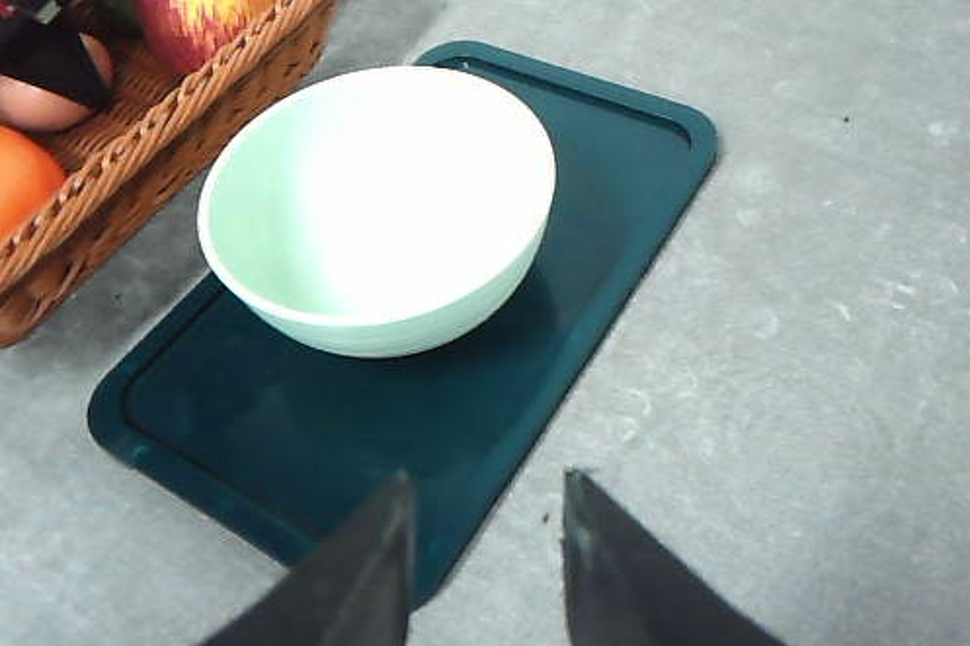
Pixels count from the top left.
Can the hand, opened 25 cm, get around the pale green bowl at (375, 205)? yep
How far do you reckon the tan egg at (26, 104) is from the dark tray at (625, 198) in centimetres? around 28.4 cm
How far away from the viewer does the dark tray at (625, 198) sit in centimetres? around 39.2 cm
